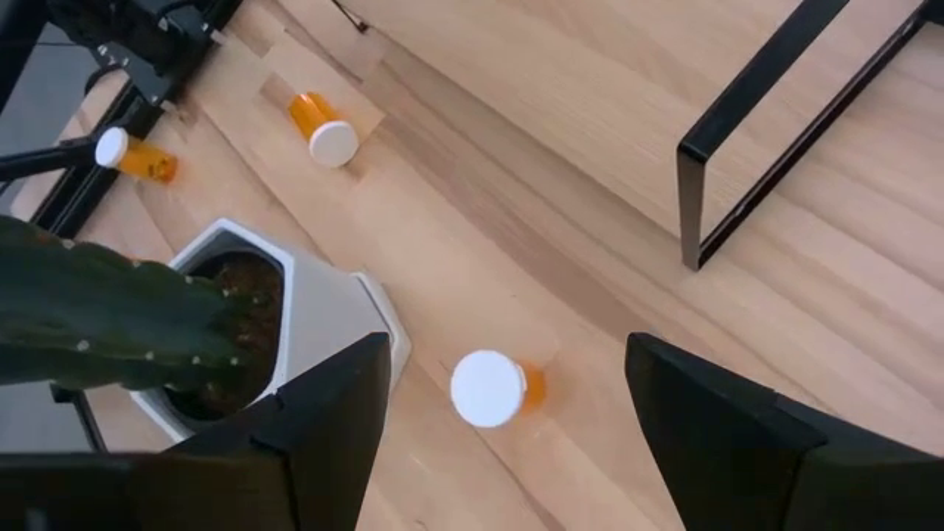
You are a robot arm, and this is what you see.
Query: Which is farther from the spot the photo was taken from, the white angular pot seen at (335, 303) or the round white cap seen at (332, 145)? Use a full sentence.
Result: Between the white angular pot seen at (335, 303) and the round white cap seen at (332, 145), the object deeper in the scene is the round white cap.
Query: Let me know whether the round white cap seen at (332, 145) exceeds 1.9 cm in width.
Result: yes
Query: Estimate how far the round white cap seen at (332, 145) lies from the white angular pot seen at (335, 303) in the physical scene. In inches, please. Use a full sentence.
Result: From the white angular pot seen at (335, 303) to the round white cap seen at (332, 145) it is 7.6 in.
